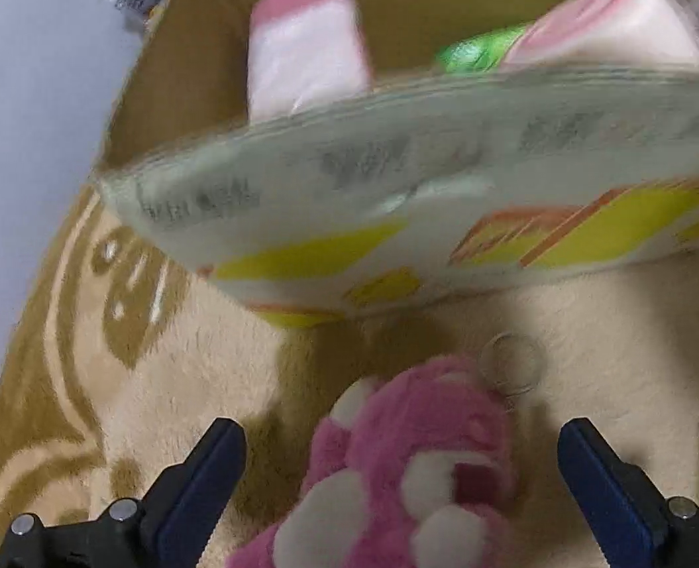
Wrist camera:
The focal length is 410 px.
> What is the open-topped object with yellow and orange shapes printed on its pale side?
It is a cardboard box.
> Is pixel (x=254, y=361) nearer the camera than pixel (x=535, y=519), or is it the reverse?
Of pixel (x=254, y=361) and pixel (x=535, y=519), nearest the camera position is pixel (x=535, y=519).
> The pink plush bear located at (x=389, y=513) is how far from the cardboard box located at (x=475, y=221) (cm)?
distance from the cardboard box located at (x=475, y=221) to the pink plush bear located at (x=389, y=513) is roughly 7.7cm
> If I'm looking through this camera, how far away is the cardboard box located at (x=475, y=221) (cm)?
From the viewpoint of this photo, the cardboard box located at (x=475, y=221) is 10.1cm away.
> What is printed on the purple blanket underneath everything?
The blanket isn't purple; it is beige with a brown pattern that includes a cartoon-like face.
> Identify whichever of pixel (x=120, y=516) and the pink plush bear located at (x=389, y=513) lies farther from the camera.
Depth comparison of pixel (x=120, y=516) and the pink plush bear located at (x=389, y=513): the farther is the pink plush bear located at (x=389, y=513).
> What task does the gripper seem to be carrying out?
Putting a toy into a box
